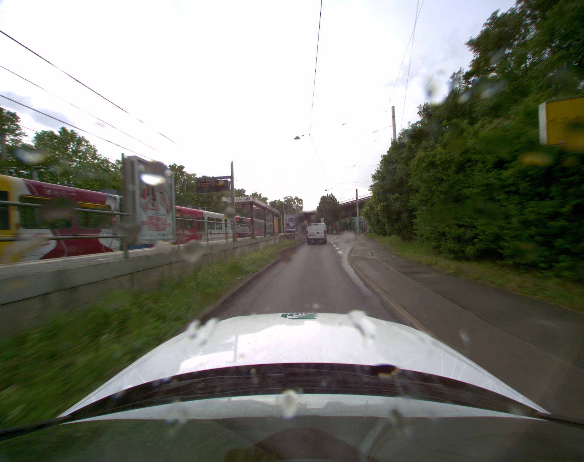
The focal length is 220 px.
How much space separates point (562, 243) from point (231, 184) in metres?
10.9

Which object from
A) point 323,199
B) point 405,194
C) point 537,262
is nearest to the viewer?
point 537,262

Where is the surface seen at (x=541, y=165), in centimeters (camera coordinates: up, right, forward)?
(123, 472, 421)

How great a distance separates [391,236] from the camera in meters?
20.2

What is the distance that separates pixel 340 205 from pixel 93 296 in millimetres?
67459

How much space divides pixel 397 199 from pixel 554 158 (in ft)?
26.2

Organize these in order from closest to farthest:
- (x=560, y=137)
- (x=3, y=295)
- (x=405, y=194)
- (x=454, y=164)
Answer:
(x=3, y=295), (x=560, y=137), (x=454, y=164), (x=405, y=194)

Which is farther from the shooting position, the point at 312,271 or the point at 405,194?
the point at 405,194

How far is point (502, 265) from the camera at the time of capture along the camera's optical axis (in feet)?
18.9

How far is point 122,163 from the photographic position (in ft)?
14.7

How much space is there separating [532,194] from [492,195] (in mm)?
675

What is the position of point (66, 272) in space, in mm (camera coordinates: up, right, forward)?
(-596, -3273, 3119)

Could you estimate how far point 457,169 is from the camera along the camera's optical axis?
6.26 m

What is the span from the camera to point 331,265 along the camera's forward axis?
9.10 meters

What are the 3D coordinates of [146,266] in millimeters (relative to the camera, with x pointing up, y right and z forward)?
(-766, -3207, 4677)

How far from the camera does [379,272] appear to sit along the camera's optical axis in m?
6.84

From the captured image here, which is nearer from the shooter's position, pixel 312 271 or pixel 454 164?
pixel 454 164

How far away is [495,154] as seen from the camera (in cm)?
521

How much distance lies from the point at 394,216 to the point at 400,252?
192 inches

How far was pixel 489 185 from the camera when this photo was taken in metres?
5.39

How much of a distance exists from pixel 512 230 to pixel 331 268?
17.1 feet

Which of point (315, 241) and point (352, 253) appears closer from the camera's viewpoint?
point (352, 253)

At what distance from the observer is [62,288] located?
3.06 metres
